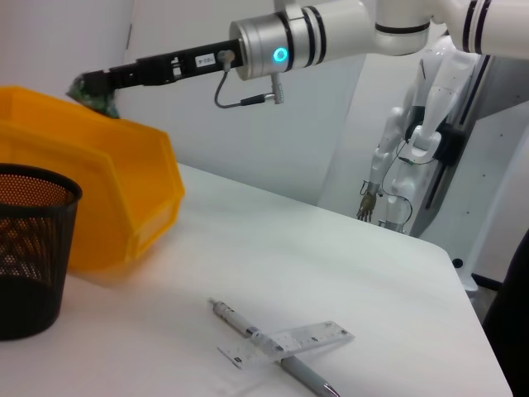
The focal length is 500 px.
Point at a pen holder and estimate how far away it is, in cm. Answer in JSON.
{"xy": [29, 257], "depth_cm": 34.3}
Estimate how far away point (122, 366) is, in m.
0.363
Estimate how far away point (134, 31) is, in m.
0.885
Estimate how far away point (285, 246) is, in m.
0.657
